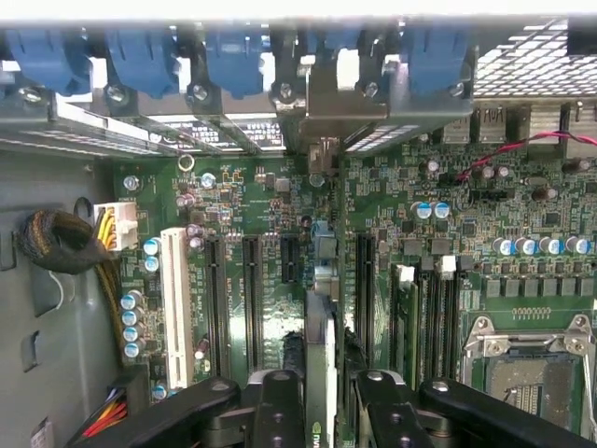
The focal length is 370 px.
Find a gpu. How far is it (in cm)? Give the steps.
Pixel: (322, 350)
Edges: (305, 369), (335, 368)
Apparent span = sqrt((335 - 305)^2 + (369 - 368)^2) = 30 px
True span ≈ 1.1 cm
Distance = focal length * true span / apparent span = 370 * 1.1 / 30 = 13.6 cm
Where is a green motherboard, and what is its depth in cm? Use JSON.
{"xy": [448, 253], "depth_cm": 19.6}
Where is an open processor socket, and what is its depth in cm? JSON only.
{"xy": [527, 374], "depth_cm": 20.8}
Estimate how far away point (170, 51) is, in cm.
7.7
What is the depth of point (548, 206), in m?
0.20
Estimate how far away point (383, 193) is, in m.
0.20
